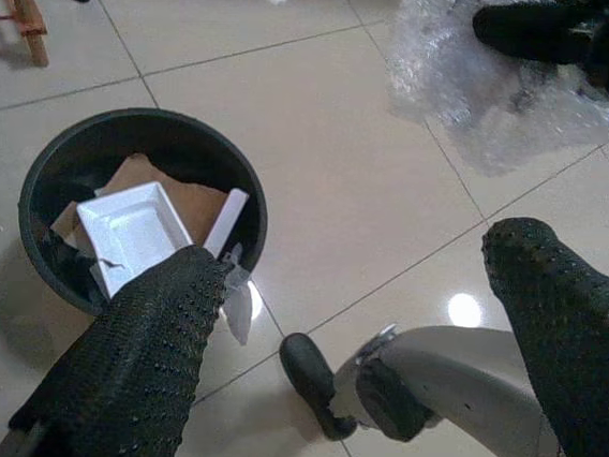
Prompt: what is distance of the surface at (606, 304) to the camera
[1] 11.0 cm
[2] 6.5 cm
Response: [2]

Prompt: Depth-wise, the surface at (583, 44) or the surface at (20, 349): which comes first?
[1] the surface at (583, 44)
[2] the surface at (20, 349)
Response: [1]

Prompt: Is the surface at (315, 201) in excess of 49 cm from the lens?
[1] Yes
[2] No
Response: [1]

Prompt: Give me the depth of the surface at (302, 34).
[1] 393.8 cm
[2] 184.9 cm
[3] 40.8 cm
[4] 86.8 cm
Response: [4]

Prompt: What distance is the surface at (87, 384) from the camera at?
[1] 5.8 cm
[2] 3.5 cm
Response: [1]

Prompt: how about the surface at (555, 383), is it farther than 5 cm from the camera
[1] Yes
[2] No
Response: [1]

